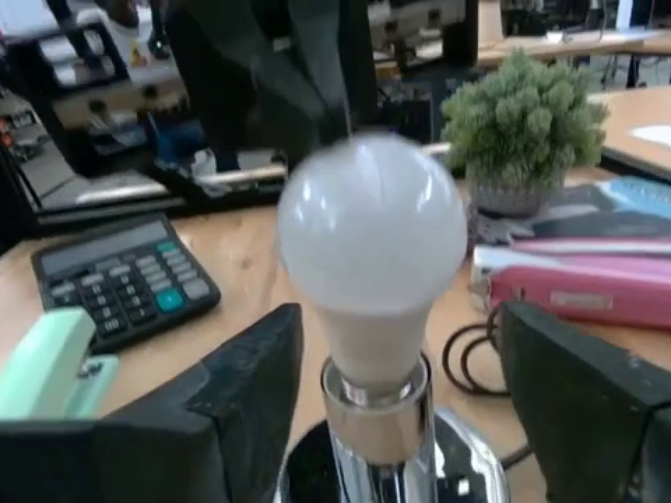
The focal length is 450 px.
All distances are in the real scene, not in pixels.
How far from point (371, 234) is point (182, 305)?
269 millimetres

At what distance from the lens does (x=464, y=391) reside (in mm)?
254

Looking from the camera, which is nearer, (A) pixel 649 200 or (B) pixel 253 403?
(B) pixel 253 403

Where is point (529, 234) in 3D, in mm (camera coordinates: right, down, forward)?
(174, -16, 400)

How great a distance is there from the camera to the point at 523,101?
360mm

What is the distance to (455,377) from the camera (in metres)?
0.261

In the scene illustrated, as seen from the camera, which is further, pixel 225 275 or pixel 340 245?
pixel 225 275

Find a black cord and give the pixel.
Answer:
(464, 355)

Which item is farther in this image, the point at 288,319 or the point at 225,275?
the point at 225,275

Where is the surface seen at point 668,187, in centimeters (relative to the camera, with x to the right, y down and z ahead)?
(33.7, -6.4, 44.1)

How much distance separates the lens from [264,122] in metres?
0.156

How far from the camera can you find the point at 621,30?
2494 millimetres

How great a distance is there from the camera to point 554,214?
435 millimetres

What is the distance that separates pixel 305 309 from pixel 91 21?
0.772 feet

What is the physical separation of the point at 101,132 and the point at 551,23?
365.9 centimetres

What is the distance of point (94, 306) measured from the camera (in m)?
0.349

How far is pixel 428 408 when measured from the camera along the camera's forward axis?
155mm

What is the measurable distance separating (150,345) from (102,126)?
7.68 inches
